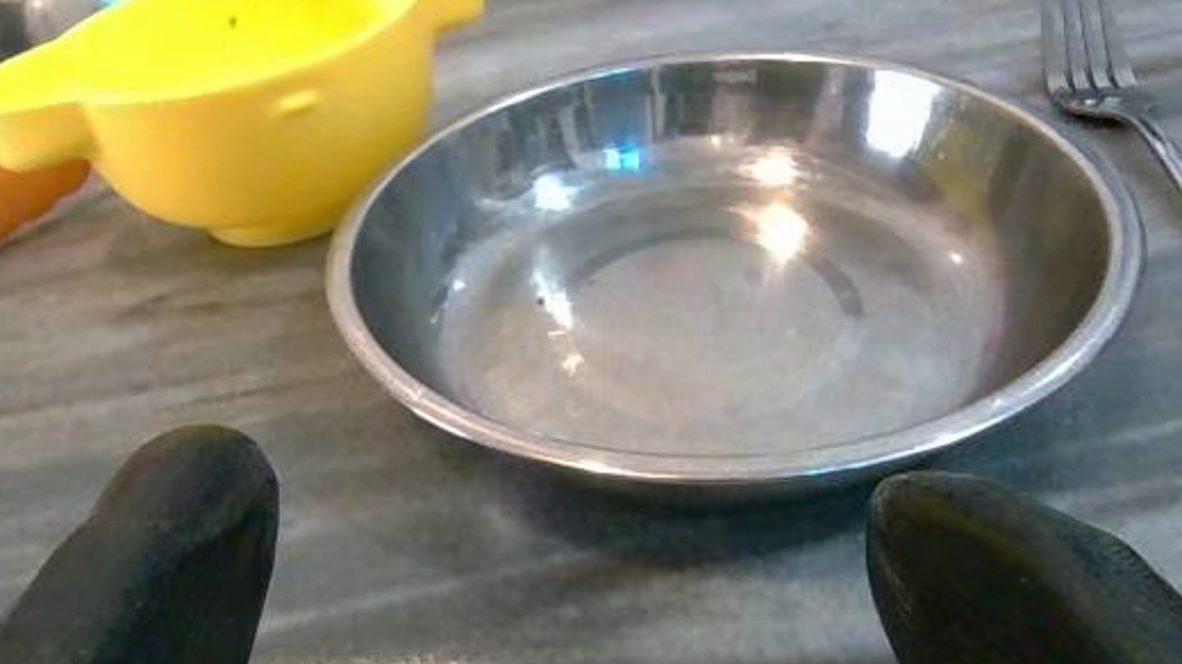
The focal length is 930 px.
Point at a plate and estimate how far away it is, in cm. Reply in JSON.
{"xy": [739, 262], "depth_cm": 23.1}
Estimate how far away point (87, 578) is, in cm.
6.8
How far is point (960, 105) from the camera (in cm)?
22.1
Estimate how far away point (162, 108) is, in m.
0.222
